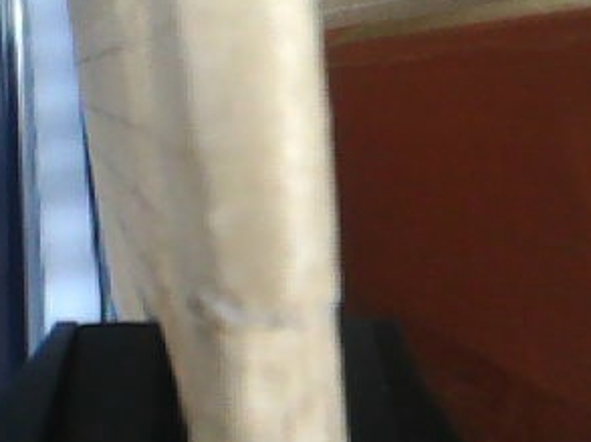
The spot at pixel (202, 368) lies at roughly 8.4 centimetres from the camera.
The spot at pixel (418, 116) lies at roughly 21.4 centimetres from the camera.
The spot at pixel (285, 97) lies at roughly 7.5 centimetres from the camera.
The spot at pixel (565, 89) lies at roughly 16.7 centimetres from the camera.
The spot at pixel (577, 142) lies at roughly 16.8 centimetres from the camera.
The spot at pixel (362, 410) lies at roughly 9.2 centimetres from the camera.
